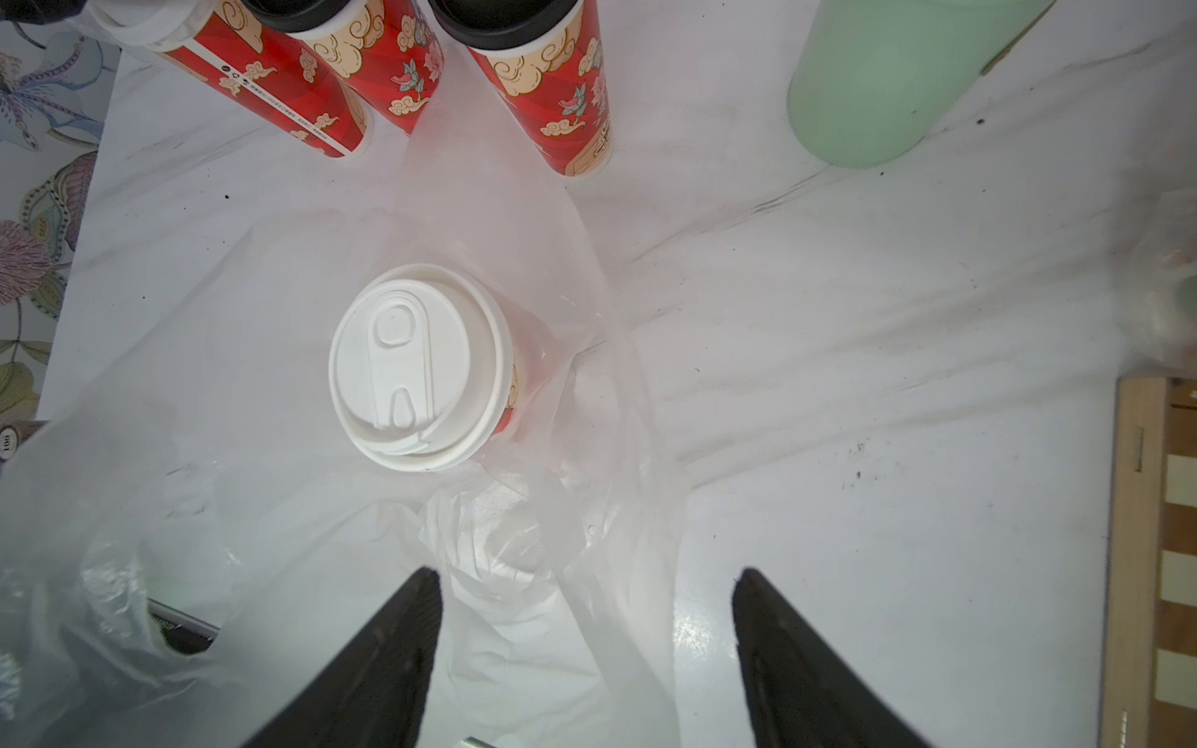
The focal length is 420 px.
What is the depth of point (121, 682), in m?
0.403
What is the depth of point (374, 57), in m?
0.264
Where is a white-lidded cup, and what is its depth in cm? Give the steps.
Pixel: (421, 356)
Opposite edges: (328, 368), (514, 368)
Size in the image = 514 - 328 = 186 px
Actual size ≈ 8.4 cm
Depth = focal length × actual size / size in the image = 420 × 8.4 / 186 = 19.0 cm
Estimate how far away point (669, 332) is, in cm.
33.5
